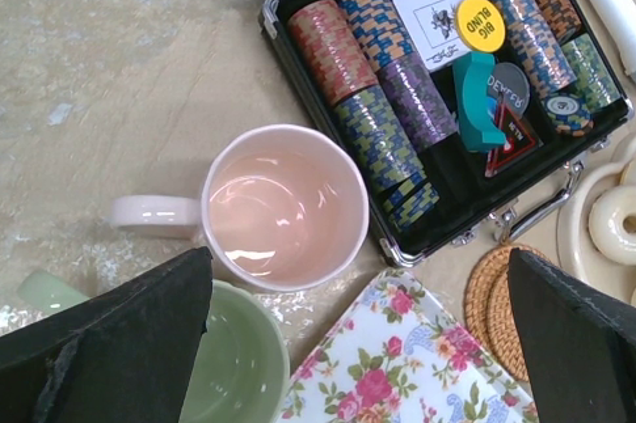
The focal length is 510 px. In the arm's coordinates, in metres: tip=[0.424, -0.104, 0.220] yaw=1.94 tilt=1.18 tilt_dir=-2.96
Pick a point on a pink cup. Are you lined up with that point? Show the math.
Pink cup: pixel (279, 214)
Where the gripper would land, going straight down: (268, 289)
Offset right in the picture ≈ 0.022 m
Offset up in the picture ≈ 0.055 m
Picture right, in the arm's axes = (cos(yaw), sin(yaw)) = (cos(1.94), sin(1.94)) = (-0.361, 0.933)
Picture up, in the arm's axes = (-sin(yaw), cos(yaw)) = (-0.933, -0.361)
Move = offset right × picture right + offset up × picture up = 0.022 × (-0.361, 0.933) + 0.055 × (-0.933, -0.361) = (-0.059, 0.001) m
Target = tip + move = (0.424, -0.104) + (-0.059, 0.001) = (0.365, -0.103) m
Distance to move = √((-0.059)² + 0.001²) = 0.059 m
Lined up (within 0.02 m)? 0.059 ≥ 0.02, so no
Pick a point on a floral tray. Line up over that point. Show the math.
Floral tray: pixel (399, 394)
Where the gripper would land, going straight down: (268, 289)
Offset right in the picture ≈ 0.115 m
Offset up in the picture ≈ -0.063 m
Picture right, in the arm's axes = (cos(yaw), sin(yaw)) = (cos(1.94), sin(1.94)) = (-0.361, 0.933)
Picture up, in the arm's axes = (-sin(yaw), cos(yaw)) = (-0.933, -0.361)
Move = offset right × picture right + offset up × picture up = 0.115 × (-0.361, 0.933) + (-0.063) × (-0.933, -0.361) = (0.017, 0.130) m
Target = tip + move = (0.424, -0.104) + (0.017, 0.130) = (0.441, 0.026) m
Distance to move = √(0.017² + 0.130²) = 0.131 m
Lined up before the move (within 0.02 m)? 0.131 ≥ 0.02, so no
